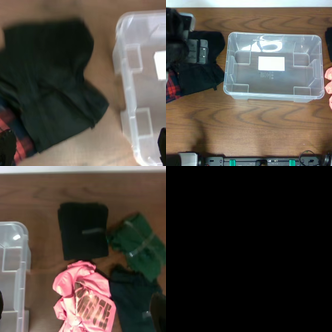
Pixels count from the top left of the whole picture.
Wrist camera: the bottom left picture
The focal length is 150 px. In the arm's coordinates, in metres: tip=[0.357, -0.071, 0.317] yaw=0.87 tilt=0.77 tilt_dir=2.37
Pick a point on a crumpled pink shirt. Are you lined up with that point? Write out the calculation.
Crumpled pink shirt: pixel (84, 299)
Where the gripper would land if lowered straight down: (68, 301)
Gap right in the image: about 0.039 m
Gap up in the image: about 0.004 m
Image right, in the arm's axes = (cos(yaw), sin(yaw)) = (cos(0.87), sin(0.87)) = (0.645, 0.764)
Image up, in the arm's axes = (-sin(yaw), cos(yaw)) = (-0.764, 0.645)
Move = gap right * image right + gap up * image up = 0.039 * (0.645, 0.764) + 0.004 * (-0.764, 0.645) = (0.022, 0.032) m
New position = tip + move = (0.357, -0.071) + (0.022, 0.032) = (0.379, -0.039) m
Distance to move = sqrt(0.022^2 + 0.032^2) = 0.039 m
Lined up (within 0.02 m)? 0.039 >= 0.02, so no
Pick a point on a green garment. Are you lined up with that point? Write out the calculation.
Green garment: pixel (139, 249)
Where the gripper would land if lowered straight down: (68, 301)
Gap right in the image: about 0.194 m
Gap up in the image: about 0.138 m
Image right, in the arm's axes = (cos(yaw), sin(yaw)) = (cos(0.87), sin(0.87)) = (0.645, 0.764)
Image up, in the arm's axes = (-sin(yaw), cos(yaw)) = (-0.764, 0.645)
Move = gap right * image right + gap up * image up = 0.194 * (0.645, 0.764) + 0.138 * (-0.764, 0.645) = (0.020, 0.237) m
New position = tip + move = (0.357, -0.071) + (0.020, 0.237) = (0.377, 0.166) m
Distance to move = sqrt(0.020^2 + 0.237^2) = 0.238 m
Lined up (within 0.02 m)? 0.238 >= 0.02, so no
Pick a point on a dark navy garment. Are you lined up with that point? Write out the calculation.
Dark navy garment: pixel (132, 297)
Where the gripper would land if lowered straight down: (68, 301)
Gap right in the image: about 0.167 m
Gap up in the image: about 0.010 m
Image right, in the arm's axes = (cos(yaw), sin(yaw)) = (cos(0.87), sin(0.87)) = (0.645, 0.764)
Image up, in the arm's axes = (-sin(yaw), cos(yaw)) = (-0.764, 0.645)
Move = gap right * image right + gap up * image up = 0.167 * (0.645, 0.764) + 0.010 * (-0.764, 0.645) = (0.100, 0.134) m
New position = tip + move = (0.357, -0.071) + (0.100, 0.134) = (0.457, 0.063) m
Distance to move = sqrt(0.100^2 + 0.134^2) = 0.167 m
Lined up (within 0.02 m)? 0.167 >= 0.02, so no
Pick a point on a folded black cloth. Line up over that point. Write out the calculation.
Folded black cloth: pixel (83, 230)
Where the gripper would land if lowered straight down: (68, 301)
Gap right in the image: about 0.037 m
Gap up in the image: about 0.189 m
Image right, in the arm's axes = (cos(yaw), sin(yaw)) = (cos(0.87), sin(0.87)) = (0.645, 0.764)
Image up, in the arm's axes = (-sin(yaw), cos(yaw)) = (-0.764, 0.645)
Move = gap right * image right + gap up * image up = 0.037 * (0.645, 0.764) + 0.189 * (-0.764, 0.645) = (-0.121, 0.150) m
New position = tip + move = (0.357, -0.071) + (-0.121, 0.150) = (0.236, 0.079) m
Distance to move = sqrt((-0.121)^2 + 0.150^2) = 0.193 m
Already lined up (within 0.02 m)? 0.193 >= 0.02, so no
